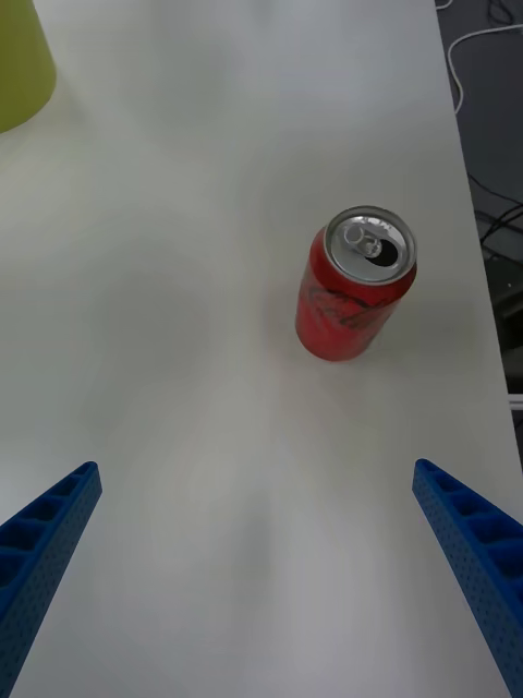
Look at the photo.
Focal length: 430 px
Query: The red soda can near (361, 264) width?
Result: ~6.2 centimeters
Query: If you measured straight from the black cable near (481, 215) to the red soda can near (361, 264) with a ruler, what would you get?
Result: ~137.0 centimeters
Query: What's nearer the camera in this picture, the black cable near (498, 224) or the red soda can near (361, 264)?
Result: the red soda can
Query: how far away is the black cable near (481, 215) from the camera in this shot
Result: ~138.1 centimeters
